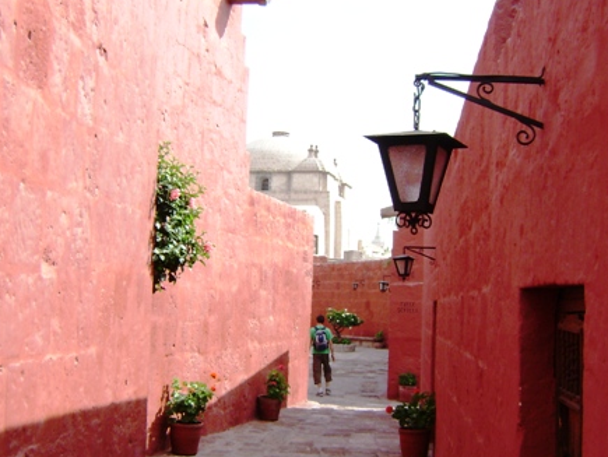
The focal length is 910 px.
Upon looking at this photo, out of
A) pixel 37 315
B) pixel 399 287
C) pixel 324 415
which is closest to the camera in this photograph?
pixel 37 315

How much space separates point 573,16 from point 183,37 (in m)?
6.71

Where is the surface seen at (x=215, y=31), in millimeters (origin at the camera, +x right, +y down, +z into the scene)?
(-973, -2181, 10188)

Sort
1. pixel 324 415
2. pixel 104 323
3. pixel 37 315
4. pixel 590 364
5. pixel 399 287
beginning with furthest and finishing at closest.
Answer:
pixel 399 287, pixel 324 415, pixel 104 323, pixel 37 315, pixel 590 364

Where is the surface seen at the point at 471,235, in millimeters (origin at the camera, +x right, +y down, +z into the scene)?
(1072, 45, 5788)

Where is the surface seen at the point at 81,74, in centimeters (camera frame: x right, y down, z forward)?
(-109, -75, 454)

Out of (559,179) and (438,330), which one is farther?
(438,330)

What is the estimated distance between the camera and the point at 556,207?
3.06 metres

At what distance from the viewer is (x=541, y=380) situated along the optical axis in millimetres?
3635

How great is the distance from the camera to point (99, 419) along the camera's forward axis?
4.95m

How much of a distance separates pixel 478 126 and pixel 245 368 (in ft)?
20.9

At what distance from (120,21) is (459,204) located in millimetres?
2906

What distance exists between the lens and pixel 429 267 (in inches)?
436

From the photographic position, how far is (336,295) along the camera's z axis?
28.6 metres

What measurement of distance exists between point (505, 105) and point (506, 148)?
0.93 ft

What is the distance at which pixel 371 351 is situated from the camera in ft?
87.4

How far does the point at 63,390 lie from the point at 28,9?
5.81 ft

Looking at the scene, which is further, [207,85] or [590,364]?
[207,85]

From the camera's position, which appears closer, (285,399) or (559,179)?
(559,179)

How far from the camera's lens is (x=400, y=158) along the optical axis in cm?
413

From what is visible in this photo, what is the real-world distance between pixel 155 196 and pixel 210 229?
3017mm

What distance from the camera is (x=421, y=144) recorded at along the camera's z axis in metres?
4.06

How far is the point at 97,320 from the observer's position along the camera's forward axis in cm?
487
